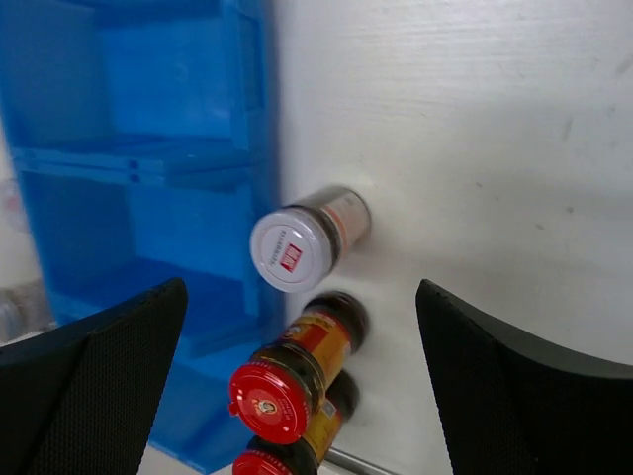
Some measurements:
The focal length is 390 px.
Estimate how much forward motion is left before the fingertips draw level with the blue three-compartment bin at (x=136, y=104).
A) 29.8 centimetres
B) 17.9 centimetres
A) 29.8 centimetres
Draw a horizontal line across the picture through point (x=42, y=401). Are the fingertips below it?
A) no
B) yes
A) no
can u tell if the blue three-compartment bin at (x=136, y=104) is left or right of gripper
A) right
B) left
B) left
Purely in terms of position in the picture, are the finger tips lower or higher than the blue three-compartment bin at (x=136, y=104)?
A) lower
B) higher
A) lower
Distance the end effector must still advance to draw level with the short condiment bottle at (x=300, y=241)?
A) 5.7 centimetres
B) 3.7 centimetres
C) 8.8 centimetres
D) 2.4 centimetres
C) 8.8 centimetres
